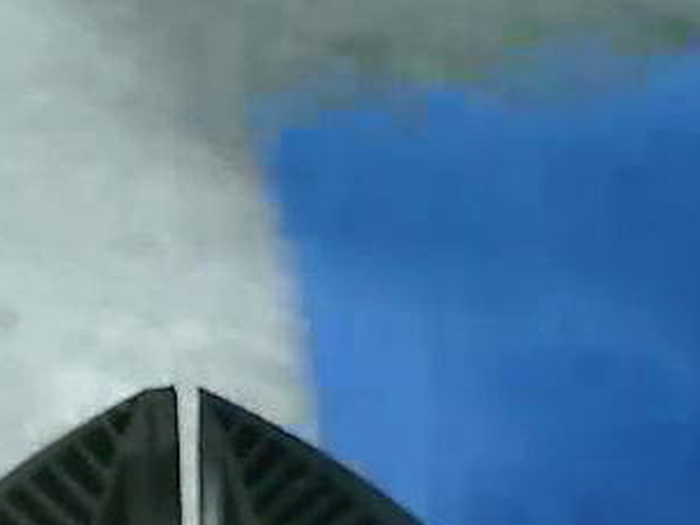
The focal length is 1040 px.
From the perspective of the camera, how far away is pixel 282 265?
165 millimetres

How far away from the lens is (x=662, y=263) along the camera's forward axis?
16.2cm

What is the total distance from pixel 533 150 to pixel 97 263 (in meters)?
0.070

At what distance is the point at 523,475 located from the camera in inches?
6.74

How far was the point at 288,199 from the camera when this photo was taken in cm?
16.2

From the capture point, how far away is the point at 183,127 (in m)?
0.159

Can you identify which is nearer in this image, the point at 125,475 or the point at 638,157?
the point at 125,475

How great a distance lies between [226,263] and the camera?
165mm

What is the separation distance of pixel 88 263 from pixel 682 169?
92 mm

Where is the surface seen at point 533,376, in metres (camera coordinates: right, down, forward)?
(0.028, 0.018, 0.167)

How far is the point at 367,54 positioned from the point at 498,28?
1.9 cm

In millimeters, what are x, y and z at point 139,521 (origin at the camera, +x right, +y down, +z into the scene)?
(-24, 30, 118)

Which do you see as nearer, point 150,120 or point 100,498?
point 100,498

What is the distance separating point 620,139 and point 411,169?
3.1cm

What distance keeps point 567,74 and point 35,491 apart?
97 millimetres

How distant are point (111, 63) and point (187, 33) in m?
0.013

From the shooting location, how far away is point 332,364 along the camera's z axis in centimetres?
16.9

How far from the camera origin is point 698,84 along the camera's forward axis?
0.157 metres

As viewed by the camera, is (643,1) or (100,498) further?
(643,1)

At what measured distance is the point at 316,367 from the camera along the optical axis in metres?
0.169

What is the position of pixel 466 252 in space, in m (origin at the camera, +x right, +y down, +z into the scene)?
(0.018, -0.002, 0.163)
